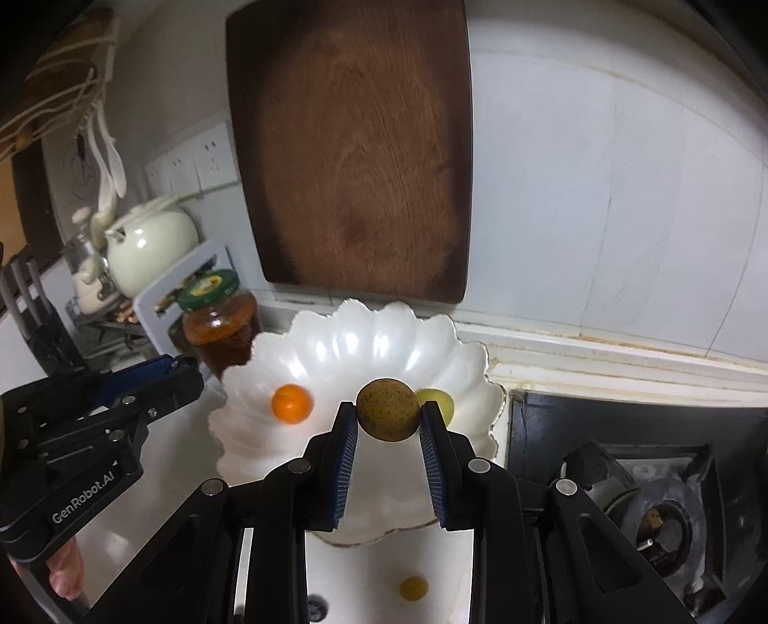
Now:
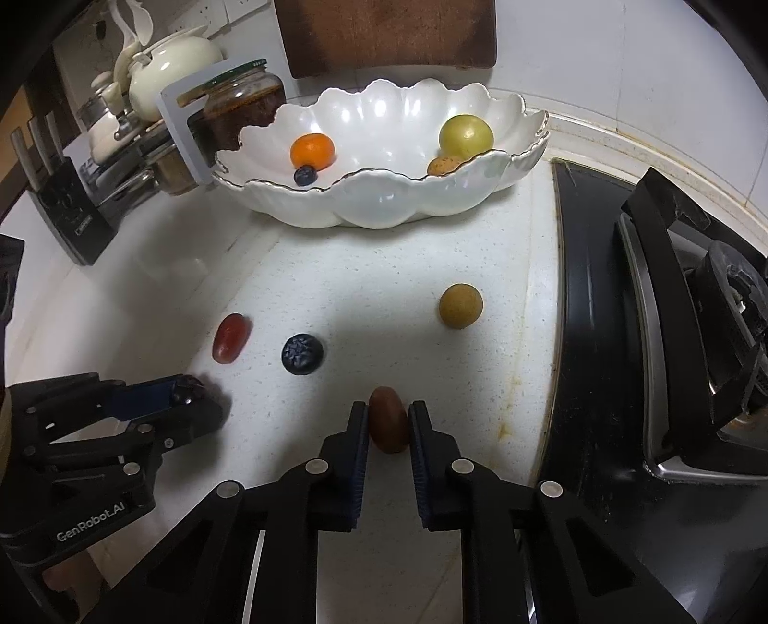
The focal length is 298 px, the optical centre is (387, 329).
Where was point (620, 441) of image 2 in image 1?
out of view
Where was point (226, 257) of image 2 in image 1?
hidden
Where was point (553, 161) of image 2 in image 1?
[511, 396]
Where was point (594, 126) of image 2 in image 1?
[557, 337]
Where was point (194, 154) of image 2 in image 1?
hidden
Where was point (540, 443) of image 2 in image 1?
out of view
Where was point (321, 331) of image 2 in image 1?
[323, 593]
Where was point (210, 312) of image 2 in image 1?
hidden
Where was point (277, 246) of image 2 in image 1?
hidden
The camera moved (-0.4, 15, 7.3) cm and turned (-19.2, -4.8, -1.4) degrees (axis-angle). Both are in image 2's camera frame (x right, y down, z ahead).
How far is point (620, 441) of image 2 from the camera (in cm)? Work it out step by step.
Same point in image 1: out of view, so can't triangulate
Depth by eye ≈ 10.1 cm
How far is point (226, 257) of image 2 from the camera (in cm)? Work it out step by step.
Same point in image 1: hidden, so can't triangulate
Depth by eye ≈ 22.0 cm
